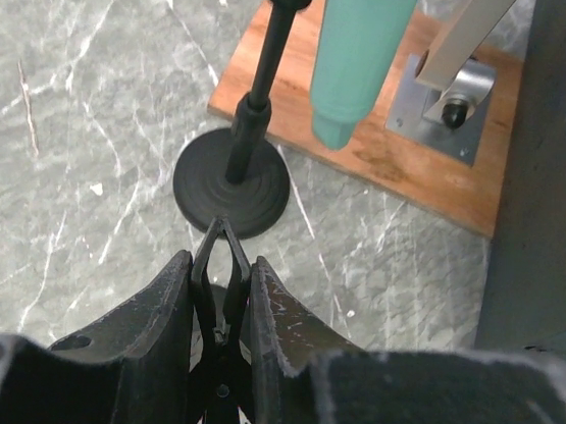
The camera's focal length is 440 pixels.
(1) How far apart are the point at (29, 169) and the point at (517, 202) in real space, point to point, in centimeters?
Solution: 43.4 centimeters
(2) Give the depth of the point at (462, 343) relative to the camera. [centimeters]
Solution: 42.6 centimeters
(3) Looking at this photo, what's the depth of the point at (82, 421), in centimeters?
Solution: 4.2 centimeters
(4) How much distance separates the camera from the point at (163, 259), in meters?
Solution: 0.387 meters
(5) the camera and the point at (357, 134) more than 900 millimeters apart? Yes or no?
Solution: no
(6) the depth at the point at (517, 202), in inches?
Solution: 15.6 inches
